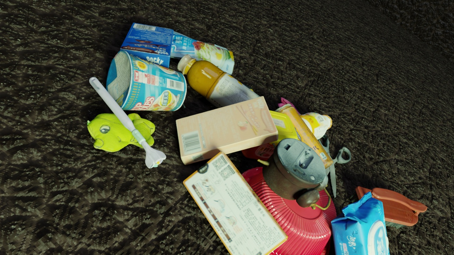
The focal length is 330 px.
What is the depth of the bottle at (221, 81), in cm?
64.9
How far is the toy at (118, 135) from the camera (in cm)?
49.2
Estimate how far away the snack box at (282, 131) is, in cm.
60.1
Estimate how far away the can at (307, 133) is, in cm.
64.6
